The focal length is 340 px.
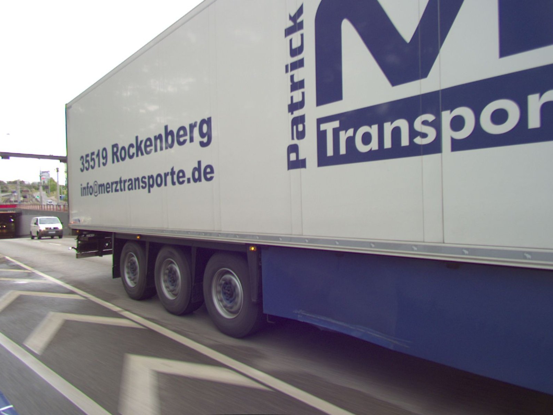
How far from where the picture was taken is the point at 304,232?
3.08 meters

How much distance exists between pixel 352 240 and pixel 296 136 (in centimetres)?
107

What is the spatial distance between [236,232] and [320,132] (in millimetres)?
1424

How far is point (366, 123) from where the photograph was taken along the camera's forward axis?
108 inches

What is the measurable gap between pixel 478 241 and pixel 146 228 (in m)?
4.39

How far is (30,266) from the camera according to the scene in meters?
9.70

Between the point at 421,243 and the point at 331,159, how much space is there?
98cm

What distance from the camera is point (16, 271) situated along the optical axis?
8.57 metres

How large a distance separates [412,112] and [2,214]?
75.2 m

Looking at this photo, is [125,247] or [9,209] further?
[9,209]

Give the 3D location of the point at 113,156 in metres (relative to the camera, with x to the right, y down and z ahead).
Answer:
(-2.92, -0.88, 5.97)

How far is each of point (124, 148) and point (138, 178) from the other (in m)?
0.70

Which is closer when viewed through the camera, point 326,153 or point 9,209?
point 326,153

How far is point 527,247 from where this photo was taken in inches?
82.6

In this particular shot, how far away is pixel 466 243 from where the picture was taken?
7.52 feet

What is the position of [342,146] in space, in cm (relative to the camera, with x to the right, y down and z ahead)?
(55, -50, 292)

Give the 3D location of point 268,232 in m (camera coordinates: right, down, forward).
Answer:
(-0.08, 0.24, 3.40)

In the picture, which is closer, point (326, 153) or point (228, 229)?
point (326, 153)

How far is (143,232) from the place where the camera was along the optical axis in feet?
17.0

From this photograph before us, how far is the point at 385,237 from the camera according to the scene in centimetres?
258

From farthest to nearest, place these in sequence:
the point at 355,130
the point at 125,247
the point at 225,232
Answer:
the point at 125,247 > the point at 225,232 > the point at 355,130

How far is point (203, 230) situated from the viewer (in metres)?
4.21

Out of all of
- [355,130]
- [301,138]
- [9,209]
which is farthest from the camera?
[9,209]
